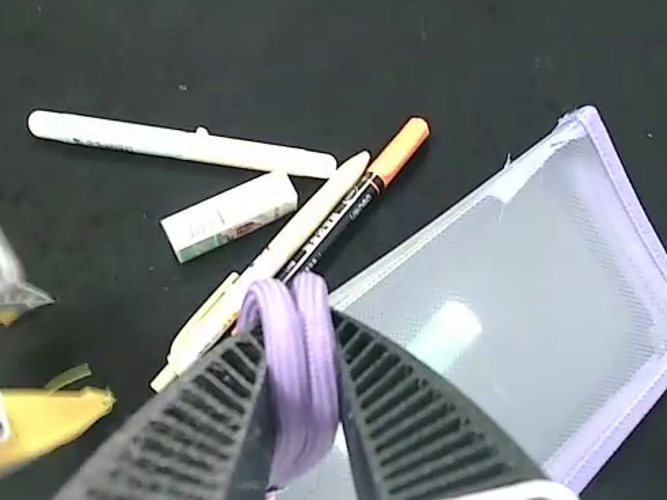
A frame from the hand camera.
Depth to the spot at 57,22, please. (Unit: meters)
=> About 0.327 m.
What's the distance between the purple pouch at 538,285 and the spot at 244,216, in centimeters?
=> About 14.0 cm.
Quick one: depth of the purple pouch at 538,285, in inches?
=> About 11.2 in.
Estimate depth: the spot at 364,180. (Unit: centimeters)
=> About 28.7 cm.
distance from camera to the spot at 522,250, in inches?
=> About 11.5 in.
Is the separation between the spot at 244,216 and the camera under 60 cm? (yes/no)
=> Yes.
